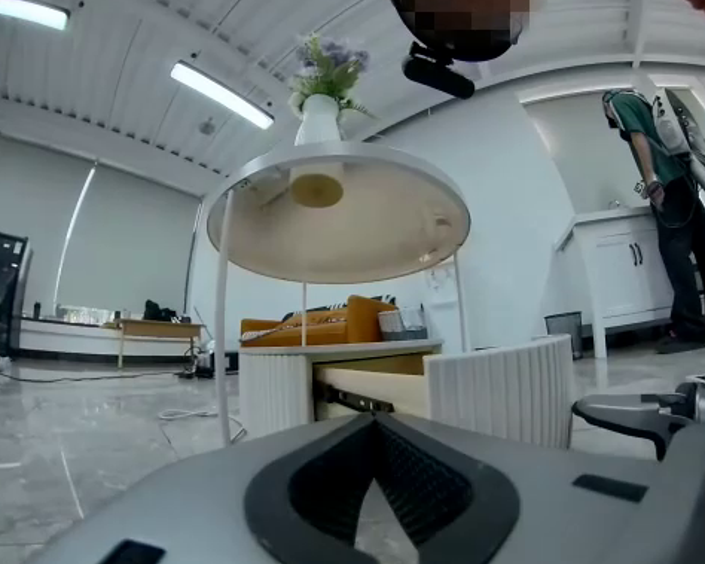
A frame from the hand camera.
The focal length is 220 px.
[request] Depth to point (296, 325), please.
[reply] ~192.4 centimetres
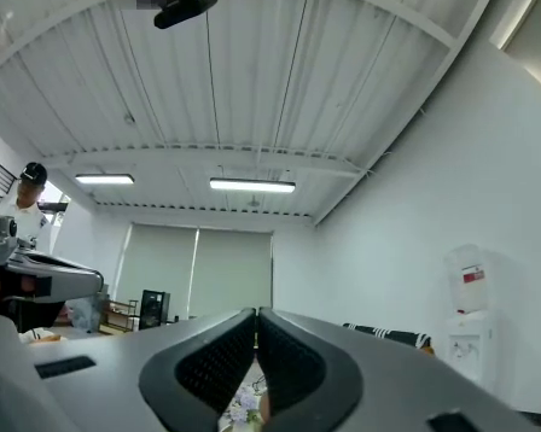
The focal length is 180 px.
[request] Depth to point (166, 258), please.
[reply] ~305.2 centimetres
